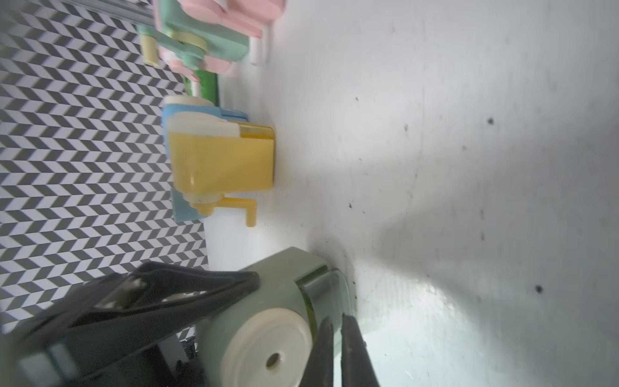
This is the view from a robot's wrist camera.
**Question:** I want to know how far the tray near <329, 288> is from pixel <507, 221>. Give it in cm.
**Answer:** Between the tray near <329, 288> and pixel <507, 221>, the distance is 9.5 cm.

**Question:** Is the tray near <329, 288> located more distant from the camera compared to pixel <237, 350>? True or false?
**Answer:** true

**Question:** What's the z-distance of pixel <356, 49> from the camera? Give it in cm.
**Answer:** The distance from the camera to pixel <356, 49> is 12.1 cm.

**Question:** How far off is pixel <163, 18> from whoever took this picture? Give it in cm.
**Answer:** Along the camera's viewing axis, pixel <163, 18> is 19.4 cm out.

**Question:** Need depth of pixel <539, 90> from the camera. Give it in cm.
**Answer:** Pixel <539, 90> is at a depth of 6.7 cm.

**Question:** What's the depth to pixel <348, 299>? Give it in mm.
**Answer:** The estimated depth of pixel <348, 299> from the camera is 141 mm.

